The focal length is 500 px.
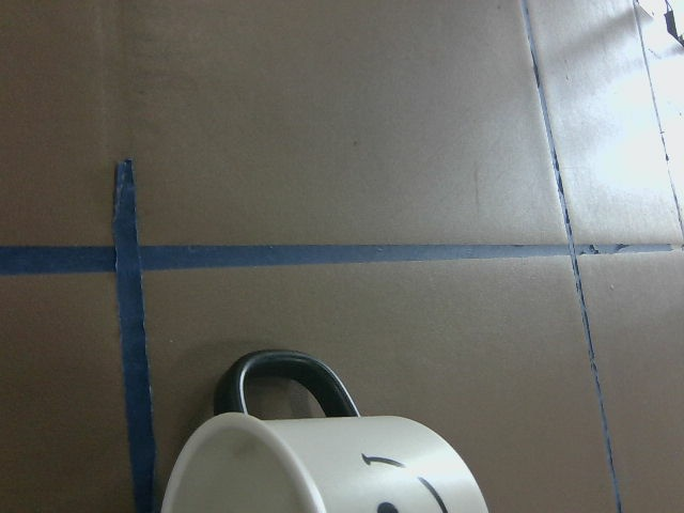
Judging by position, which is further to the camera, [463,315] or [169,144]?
[463,315]

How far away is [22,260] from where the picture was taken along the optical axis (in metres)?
0.170

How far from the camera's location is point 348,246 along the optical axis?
0.892 feet

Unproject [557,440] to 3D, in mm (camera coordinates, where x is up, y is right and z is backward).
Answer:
(-141, 167, -383)

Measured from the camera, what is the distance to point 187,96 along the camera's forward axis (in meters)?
0.222

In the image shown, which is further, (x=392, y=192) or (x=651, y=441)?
(x=651, y=441)

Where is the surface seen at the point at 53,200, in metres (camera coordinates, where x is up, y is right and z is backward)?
(0.021, -0.104, -0.179)

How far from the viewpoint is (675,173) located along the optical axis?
0.737 metres

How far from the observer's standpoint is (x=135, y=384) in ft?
0.614

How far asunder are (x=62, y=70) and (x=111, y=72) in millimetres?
19

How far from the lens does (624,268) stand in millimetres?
537

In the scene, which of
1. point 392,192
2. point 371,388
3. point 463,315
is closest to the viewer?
point 371,388

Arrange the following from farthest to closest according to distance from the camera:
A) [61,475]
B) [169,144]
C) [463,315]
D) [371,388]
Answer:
[463,315]
[371,388]
[169,144]
[61,475]

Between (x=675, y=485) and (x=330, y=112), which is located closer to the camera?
(x=330, y=112)

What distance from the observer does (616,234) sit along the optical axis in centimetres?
53.7

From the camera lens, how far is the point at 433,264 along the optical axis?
0.318 m

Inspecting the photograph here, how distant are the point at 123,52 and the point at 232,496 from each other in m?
0.180

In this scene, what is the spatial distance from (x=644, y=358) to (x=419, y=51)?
41.5 cm

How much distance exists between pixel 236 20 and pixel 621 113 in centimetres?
54.7

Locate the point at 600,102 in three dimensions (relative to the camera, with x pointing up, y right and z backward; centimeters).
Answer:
(18.1, 29.9, -57.3)

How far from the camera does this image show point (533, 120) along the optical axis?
0.449m

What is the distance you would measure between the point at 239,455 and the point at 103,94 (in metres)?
0.148

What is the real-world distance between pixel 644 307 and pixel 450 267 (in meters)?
0.356
